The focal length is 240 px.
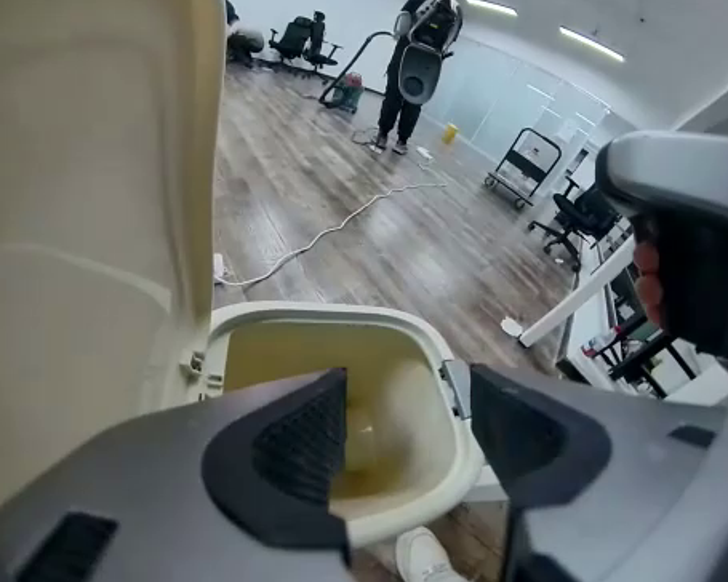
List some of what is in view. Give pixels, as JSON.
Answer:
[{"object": "white shoe", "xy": [428, 565]}, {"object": "bin", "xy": [373, 322]}]

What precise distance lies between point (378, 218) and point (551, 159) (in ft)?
7.205

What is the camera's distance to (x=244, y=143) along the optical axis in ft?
3.865

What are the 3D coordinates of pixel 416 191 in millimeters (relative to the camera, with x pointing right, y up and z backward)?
(354, 689, -1531)

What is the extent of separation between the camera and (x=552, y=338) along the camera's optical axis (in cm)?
101.1

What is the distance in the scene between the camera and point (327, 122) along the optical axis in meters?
1.868

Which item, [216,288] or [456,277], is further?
[456,277]

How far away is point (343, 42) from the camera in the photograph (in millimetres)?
3135

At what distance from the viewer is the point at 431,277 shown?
3.294 ft

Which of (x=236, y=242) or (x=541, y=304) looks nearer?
(x=236, y=242)

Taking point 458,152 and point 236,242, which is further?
point 458,152

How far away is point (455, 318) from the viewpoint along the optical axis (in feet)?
2.925

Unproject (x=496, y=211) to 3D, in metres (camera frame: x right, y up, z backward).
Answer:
(1.230, 0.718, -1.930)

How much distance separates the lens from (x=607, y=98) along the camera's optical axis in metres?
2.088

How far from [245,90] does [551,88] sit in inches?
205.64

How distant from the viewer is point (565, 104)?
269.0 centimetres

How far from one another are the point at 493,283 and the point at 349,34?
17.117 feet

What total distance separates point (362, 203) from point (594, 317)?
1.469 metres
